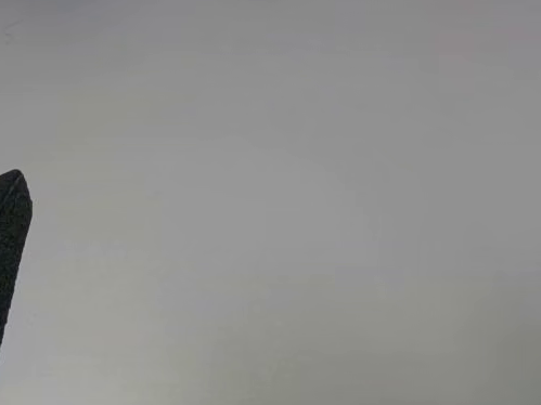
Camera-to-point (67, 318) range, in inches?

approx. 11.0 inches

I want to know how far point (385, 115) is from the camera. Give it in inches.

approx. 14.1 inches

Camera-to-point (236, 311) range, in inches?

approx. 10.8 inches

